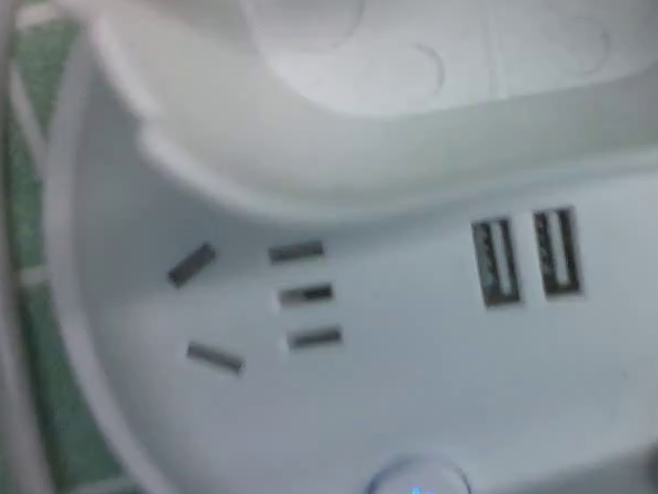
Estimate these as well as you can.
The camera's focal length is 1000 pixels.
Q1. how far away is the surface at (x=82, y=265) from the camera in this shot
A1. approx. 14.8 cm

Q2. In this picture, how far from the camera is the surface at (x=40, y=124)?
A2. approx. 17.5 cm

Q3. Distance, the surface at (x=22, y=180) to the surface at (x=82, y=265)?
A3. approx. 3.5 cm

Q4. Let me know the depth of the surface at (x=22, y=180).
A4. approx. 17.7 cm

Q5. Less than 9 cm between the lens and the surface at (x=625, y=249)?
A5. no

Q6. Estimate the distance that separates the surface at (x=625, y=249) and the surface at (x=40, y=124).
A6. approx. 9.7 cm

Q7. Depth of the surface at (x=81, y=106) from the viewer?
A7. approx. 14.2 cm

